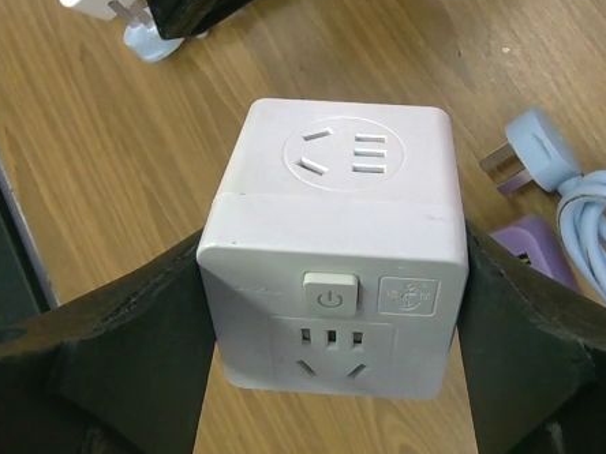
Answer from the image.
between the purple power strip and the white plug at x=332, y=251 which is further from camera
the purple power strip
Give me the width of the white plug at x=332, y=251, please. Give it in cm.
5.6cm
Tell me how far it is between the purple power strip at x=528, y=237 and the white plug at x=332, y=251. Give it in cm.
13.5cm
